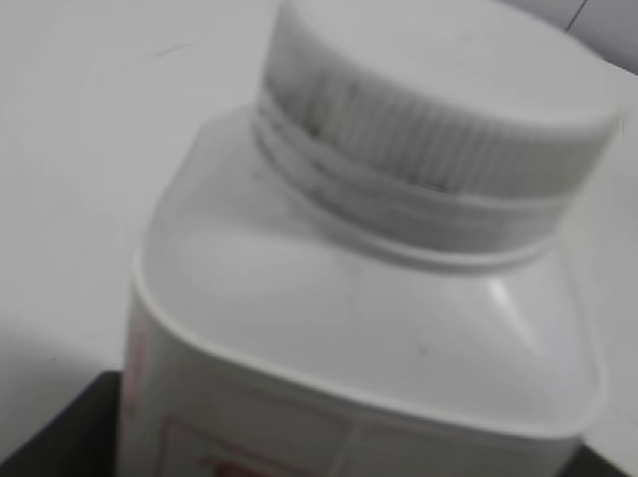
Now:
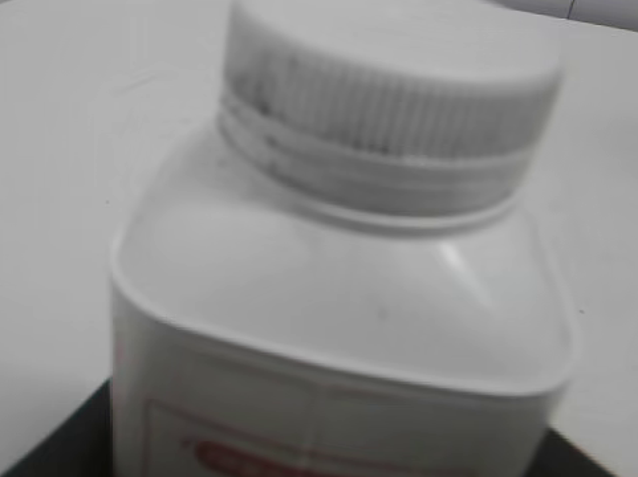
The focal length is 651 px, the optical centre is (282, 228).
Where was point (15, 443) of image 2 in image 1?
out of view
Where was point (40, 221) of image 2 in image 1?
[95, 228]
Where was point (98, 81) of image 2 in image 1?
[126, 36]
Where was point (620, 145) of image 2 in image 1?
out of view
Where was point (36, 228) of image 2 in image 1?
[91, 237]
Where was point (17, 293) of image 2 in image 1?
[87, 330]
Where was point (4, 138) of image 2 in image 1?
[33, 100]
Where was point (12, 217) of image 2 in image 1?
[61, 218]
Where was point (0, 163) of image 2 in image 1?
[34, 136]
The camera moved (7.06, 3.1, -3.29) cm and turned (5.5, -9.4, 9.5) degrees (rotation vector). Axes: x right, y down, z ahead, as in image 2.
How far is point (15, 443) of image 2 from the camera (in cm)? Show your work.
Same point in image 1: out of view, so can't triangulate
Estimated depth ≈ 17.1 cm
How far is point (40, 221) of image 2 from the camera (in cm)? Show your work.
Same point in image 1: (95, 228)
Lens distortion: small
With the camera's turn undone = (95, 228) rotated by (-5.5, 9.4, -9.5) degrees = (213, 311)
Shift in x = 213 - 40 = 173 px
Pixels from centre = 213 - 282 = -69 px
Depth = (focal length * move right - pixels from centre * move ahead) / shift = (651 * 7.06 - (-69) * (-3.29)) / 173 = (4596.06 - 227.01) / 173 = 4369.05 / 173 = 25.3 cm
